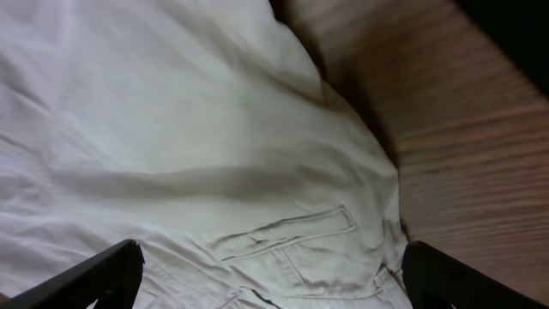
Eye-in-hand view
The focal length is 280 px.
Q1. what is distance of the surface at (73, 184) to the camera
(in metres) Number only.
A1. 0.289

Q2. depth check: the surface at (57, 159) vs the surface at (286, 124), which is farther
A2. surface at (57, 159)

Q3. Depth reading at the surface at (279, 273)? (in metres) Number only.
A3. 0.261

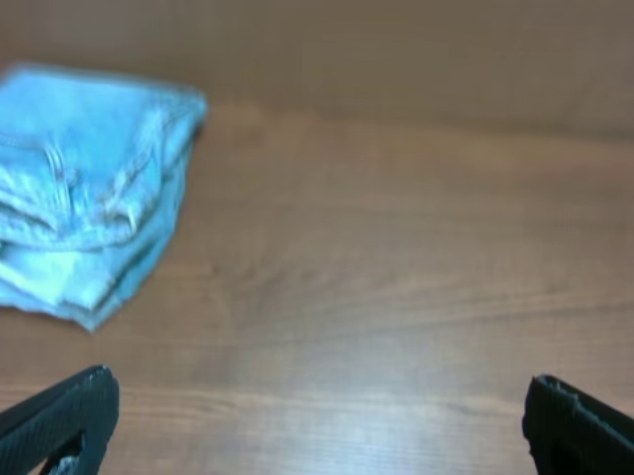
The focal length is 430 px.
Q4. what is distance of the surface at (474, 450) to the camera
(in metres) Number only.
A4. 0.350

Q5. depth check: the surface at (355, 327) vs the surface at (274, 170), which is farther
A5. surface at (274, 170)

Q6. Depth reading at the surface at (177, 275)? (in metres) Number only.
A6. 0.416

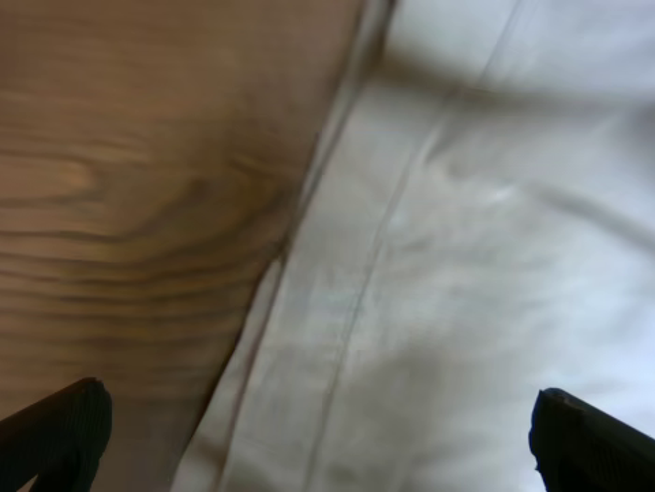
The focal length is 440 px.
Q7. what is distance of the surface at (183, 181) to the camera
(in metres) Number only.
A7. 0.159

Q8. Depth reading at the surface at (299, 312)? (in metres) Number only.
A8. 0.163

